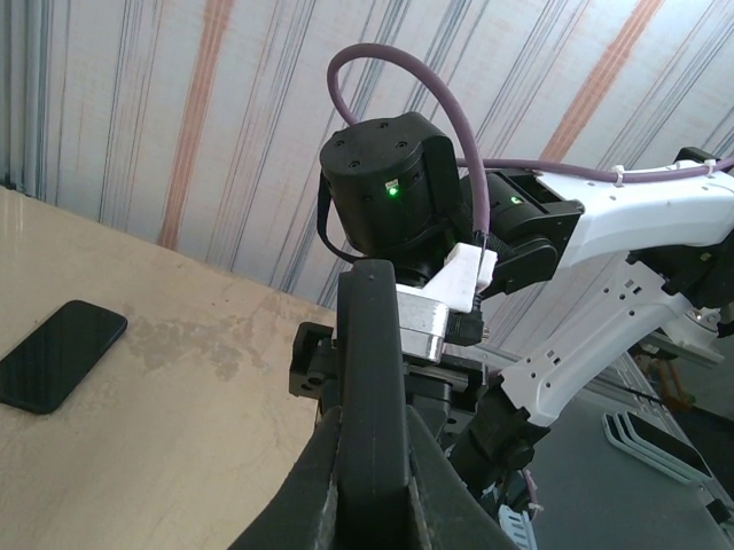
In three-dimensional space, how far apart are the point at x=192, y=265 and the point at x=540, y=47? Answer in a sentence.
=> A string stretched from the point at x=192, y=265 to the point at x=540, y=47 would measure 60.3 cm.
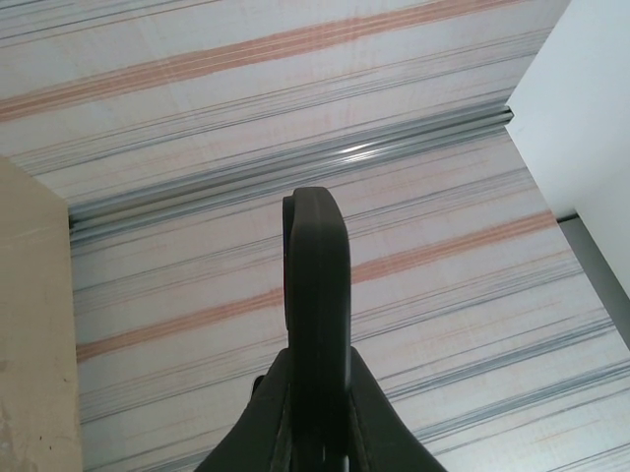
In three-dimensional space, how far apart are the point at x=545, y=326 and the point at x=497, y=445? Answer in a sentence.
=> A string stretched from the point at x=545, y=326 to the point at x=497, y=445 would measure 23.1 cm.
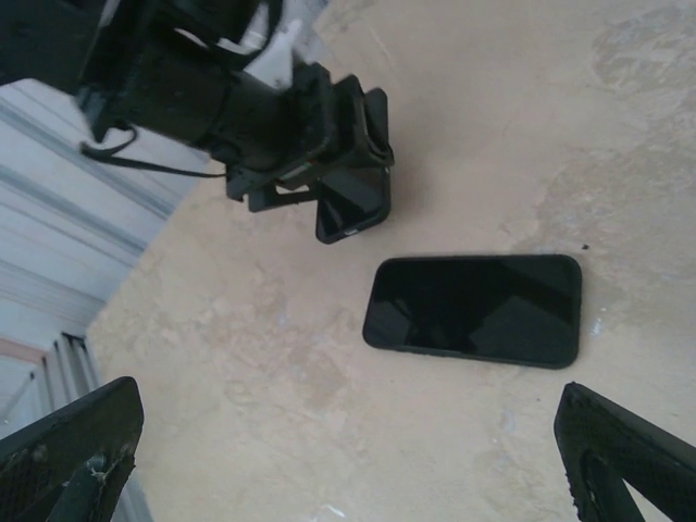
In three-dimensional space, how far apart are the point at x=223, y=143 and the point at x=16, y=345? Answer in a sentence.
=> A string stretched from the point at x=223, y=143 to the point at x=16, y=345 would measure 60.8 cm.
